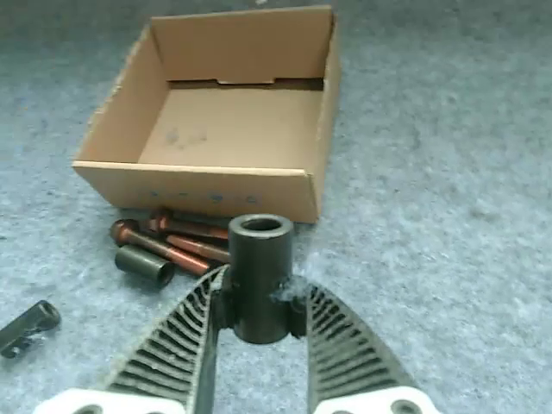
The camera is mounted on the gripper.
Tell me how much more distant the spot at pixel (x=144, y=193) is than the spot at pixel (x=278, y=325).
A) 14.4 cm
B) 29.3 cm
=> A
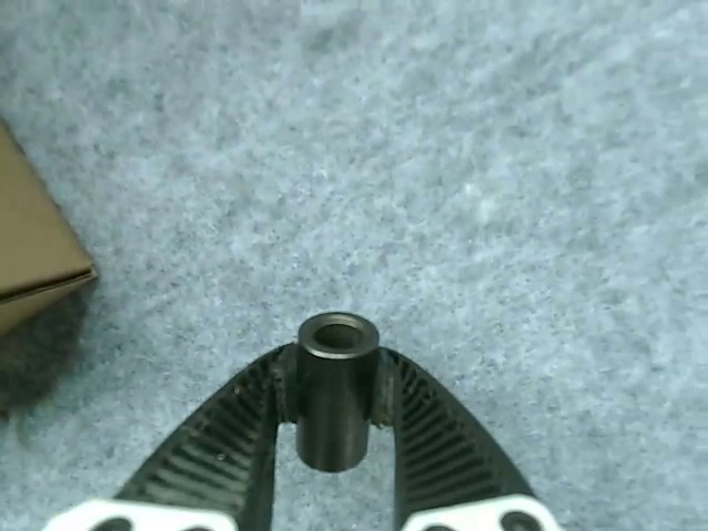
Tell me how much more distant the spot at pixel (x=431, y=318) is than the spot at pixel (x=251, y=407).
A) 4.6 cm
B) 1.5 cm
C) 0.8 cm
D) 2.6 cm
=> A
